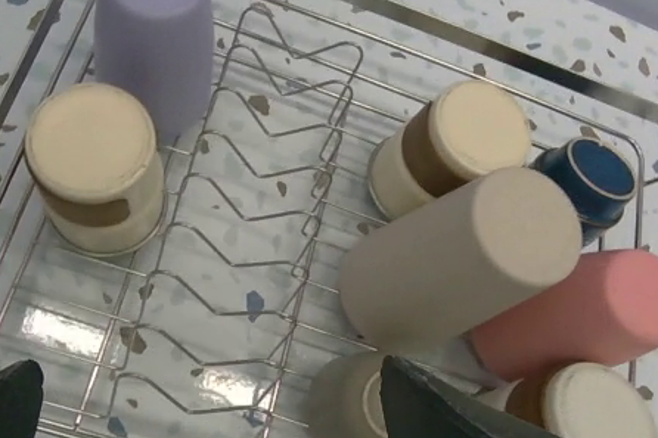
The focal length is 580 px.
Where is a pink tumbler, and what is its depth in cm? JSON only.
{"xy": [583, 314], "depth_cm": 31.3}
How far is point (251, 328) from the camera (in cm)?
39.0
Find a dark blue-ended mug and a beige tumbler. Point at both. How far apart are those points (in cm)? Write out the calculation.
Dark blue-ended mug: at (589, 182), depth ≈ 33.9 cm
Beige tumbler: at (455, 261), depth ≈ 28.3 cm
Gap in the image plane ≈ 11.3 cm
Depth gap = 33.9 − 28.3 = 5.6 cm
Distance = √(gap in the image plane² + depth gap²) = √(11.3² + 5.6²) = 12.6 cm
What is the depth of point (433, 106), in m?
0.337
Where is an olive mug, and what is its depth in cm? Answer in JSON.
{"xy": [353, 410], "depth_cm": 30.7}
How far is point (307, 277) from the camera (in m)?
0.405
